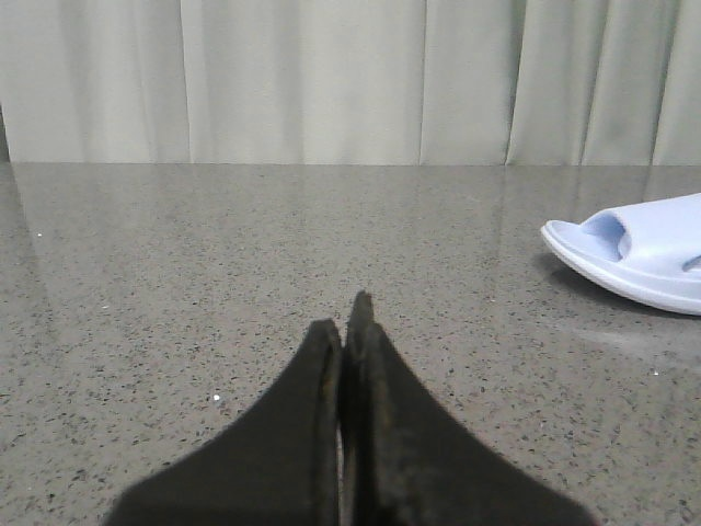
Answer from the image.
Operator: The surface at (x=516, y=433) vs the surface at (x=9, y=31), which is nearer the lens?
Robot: The surface at (x=516, y=433)
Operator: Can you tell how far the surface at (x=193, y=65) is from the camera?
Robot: 27.8 inches
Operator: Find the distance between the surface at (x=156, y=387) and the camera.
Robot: 10.7 inches
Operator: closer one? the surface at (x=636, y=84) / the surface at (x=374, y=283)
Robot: The surface at (x=374, y=283)
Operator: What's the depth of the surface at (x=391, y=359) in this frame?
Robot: 4.0 inches
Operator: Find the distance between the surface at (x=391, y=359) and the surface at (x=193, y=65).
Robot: 27.1 inches
